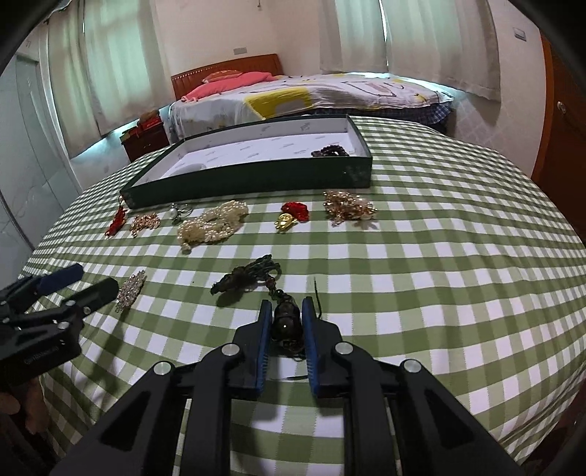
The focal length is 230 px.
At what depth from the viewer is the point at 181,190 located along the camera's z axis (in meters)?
0.240

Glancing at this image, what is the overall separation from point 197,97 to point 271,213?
6.956 ft

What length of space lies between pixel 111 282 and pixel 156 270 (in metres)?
0.047

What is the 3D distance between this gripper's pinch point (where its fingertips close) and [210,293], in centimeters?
5.8

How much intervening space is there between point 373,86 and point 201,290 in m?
1.159

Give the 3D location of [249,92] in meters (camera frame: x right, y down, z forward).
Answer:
(-0.130, -0.569, 0.650)

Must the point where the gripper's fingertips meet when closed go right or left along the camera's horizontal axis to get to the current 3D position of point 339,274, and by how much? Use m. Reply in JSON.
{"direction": "right", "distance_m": 0.034}

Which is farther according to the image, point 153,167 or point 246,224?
point 153,167

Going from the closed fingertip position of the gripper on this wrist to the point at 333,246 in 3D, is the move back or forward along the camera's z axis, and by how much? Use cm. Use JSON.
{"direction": "forward", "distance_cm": 3.4}

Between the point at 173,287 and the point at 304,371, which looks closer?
the point at 304,371

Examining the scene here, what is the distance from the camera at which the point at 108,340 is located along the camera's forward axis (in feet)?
0.408

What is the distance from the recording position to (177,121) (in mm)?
1528

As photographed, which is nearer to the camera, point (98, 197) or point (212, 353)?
point (212, 353)

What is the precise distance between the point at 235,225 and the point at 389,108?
3.202 feet

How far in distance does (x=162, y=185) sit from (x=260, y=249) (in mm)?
165

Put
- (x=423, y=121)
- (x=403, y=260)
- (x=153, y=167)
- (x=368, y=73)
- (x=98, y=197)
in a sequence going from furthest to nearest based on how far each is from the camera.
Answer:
(x=368, y=73) > (x=423, y=121) > (x=98, y=197) > (x=153, y=167) > (x=403, y=260)

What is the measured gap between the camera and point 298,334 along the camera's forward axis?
109 mm

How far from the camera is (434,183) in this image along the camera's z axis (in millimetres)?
210

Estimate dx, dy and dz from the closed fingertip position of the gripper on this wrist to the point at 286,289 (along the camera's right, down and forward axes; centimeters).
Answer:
(-0.1, -1.3, 1.3)

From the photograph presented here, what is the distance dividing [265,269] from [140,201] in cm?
23.1

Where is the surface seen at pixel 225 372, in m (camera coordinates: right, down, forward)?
(-0.021, 0.041, 0.066)

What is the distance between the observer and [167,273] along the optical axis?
0.553 ft

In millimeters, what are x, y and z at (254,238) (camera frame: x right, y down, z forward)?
(-25, -11, 182)

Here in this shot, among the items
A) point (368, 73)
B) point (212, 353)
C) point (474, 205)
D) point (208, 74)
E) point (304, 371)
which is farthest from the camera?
point (208, 74)

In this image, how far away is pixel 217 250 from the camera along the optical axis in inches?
7.05

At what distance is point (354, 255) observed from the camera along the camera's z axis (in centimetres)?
15.4

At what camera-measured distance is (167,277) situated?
0.165m
